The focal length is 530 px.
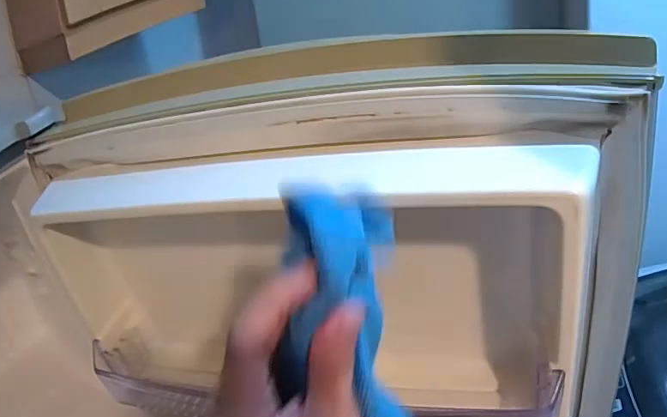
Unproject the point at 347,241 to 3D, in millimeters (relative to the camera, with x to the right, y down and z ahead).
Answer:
(5, 13, 210)

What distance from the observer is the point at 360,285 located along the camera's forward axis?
218 mm

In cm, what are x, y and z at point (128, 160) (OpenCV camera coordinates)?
(-16.8, -4.0, 40.3)

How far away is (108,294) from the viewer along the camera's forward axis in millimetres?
480

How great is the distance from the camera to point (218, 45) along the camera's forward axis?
1.250m

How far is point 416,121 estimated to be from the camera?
319 millimetres

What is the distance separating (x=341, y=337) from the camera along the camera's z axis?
0.209m

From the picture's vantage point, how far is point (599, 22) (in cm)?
76.3

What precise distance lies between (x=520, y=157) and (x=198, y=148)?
22.6cm

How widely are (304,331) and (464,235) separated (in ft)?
0.608

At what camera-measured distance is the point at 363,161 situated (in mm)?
321

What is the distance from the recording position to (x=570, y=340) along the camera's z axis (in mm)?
303

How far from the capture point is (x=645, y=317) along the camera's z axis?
76.4cm

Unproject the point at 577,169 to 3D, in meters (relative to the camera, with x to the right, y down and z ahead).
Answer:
(0.134, -0.023, 0.269)
